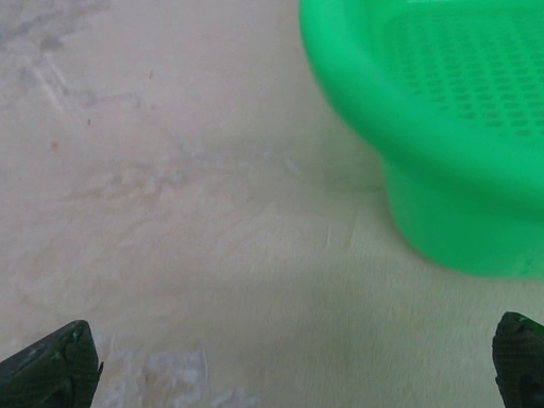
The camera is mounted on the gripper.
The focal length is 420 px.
what is distance of the spot at pixel (68, 284) to the camera Answer: 6.9 inches
Quick one: the spot at pixel (26, 135) or the spot at pixel (357, 114), which is farther out from the camera? Answer: The spot at pixel (26, 135)
I need the actual distance from the spot at pixel (357, 114) to the spot at pixel (323, 318), not the on-screen one. Answer: 3.7 inches
